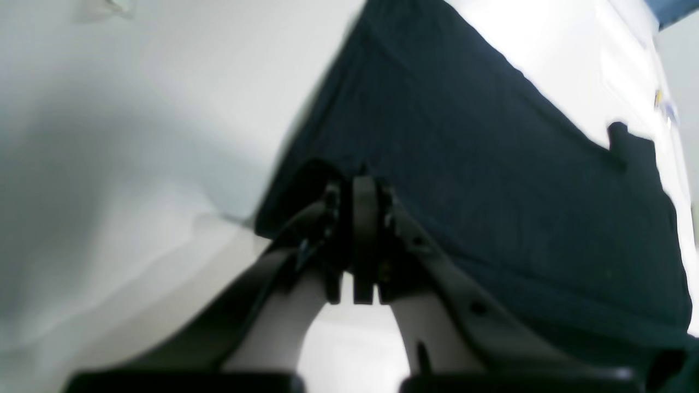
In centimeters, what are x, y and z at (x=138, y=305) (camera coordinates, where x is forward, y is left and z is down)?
(14.9, 11.0, 5.4)

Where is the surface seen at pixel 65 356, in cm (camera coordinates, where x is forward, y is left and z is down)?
(13.3, 13.3, 7.2)

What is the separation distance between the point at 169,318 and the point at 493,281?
239mm

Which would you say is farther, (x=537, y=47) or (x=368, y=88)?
(x=537, y=47)

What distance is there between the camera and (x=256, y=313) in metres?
0.060

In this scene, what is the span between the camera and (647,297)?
1.187ft

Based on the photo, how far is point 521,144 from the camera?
33.4 cm

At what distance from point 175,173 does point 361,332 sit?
5.91 inches

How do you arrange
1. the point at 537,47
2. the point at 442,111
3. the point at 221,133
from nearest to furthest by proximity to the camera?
1. the point at 221,133
2. the point at 442,111
3. the point at 537,47

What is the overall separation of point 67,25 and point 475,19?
40.6cm

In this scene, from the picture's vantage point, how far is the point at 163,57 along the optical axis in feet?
0.599

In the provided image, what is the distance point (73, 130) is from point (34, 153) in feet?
0.065

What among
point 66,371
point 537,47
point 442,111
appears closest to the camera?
point 66,371

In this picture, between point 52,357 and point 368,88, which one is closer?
point 52,357

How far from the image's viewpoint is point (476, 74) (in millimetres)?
336

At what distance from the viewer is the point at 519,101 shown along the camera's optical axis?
36.0 cm

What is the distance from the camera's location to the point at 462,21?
14.13 inches

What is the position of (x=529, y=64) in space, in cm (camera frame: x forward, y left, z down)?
(40.2, -23.7, -18.5)

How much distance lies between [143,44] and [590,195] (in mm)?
472

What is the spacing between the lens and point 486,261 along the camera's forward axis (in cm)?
26.1

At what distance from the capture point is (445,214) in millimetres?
254

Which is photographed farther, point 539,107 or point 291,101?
point 539,107

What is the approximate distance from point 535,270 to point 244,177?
0.273m
